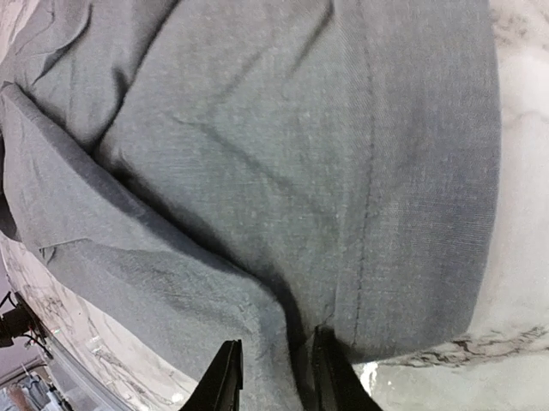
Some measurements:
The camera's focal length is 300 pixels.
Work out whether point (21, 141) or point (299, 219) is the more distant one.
Point (21, 141)
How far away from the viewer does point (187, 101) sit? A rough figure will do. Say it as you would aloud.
Ten centimetres
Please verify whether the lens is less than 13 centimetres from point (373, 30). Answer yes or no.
Yes
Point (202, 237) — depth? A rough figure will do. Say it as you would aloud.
Eleven centimetres
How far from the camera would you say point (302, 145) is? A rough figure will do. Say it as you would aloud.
Nine centimetres
